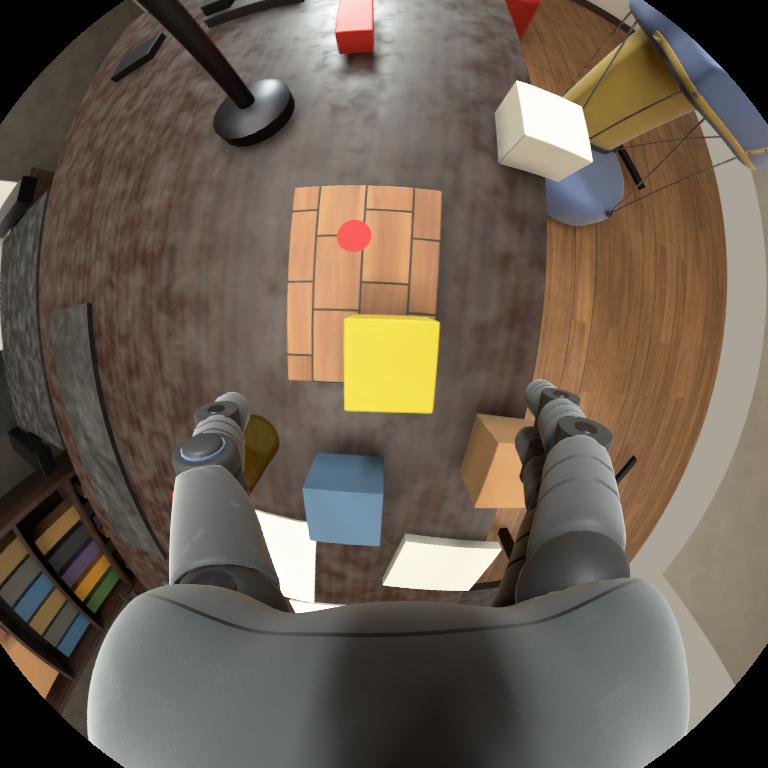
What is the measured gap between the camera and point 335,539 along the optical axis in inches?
12.07

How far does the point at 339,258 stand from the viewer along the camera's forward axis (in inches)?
10.51

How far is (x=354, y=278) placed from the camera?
273 millimetres

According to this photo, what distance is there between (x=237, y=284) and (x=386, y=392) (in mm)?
230

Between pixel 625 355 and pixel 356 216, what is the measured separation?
5.013 feet

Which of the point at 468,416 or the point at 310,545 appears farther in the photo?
the point at 310,545

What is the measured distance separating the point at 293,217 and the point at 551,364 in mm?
1192

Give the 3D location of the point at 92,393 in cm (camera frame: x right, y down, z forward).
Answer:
(-55.2, 1.8, 32.1)

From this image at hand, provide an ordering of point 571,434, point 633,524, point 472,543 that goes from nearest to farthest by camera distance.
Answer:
point 571,434, point 472,543, point 633,524

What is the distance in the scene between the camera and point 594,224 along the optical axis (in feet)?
2.918

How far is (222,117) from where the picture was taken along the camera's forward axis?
0.627 feet

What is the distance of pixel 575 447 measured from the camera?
0.070 meters

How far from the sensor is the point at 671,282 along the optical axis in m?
0.934

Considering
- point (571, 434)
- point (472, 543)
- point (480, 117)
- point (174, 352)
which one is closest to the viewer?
point (571, 434)

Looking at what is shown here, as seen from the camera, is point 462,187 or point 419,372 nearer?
point 419,372

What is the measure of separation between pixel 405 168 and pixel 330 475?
371 millimetres

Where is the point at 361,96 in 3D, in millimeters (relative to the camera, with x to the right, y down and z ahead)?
(-29, -367, 220)

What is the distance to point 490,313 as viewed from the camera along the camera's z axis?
306 mm

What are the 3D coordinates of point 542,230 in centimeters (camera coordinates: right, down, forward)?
(19.8, -19.2, 27.3)

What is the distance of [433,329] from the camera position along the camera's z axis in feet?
0.721

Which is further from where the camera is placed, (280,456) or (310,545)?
(310,545)

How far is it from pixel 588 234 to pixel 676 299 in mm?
853

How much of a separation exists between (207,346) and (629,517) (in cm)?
272.6
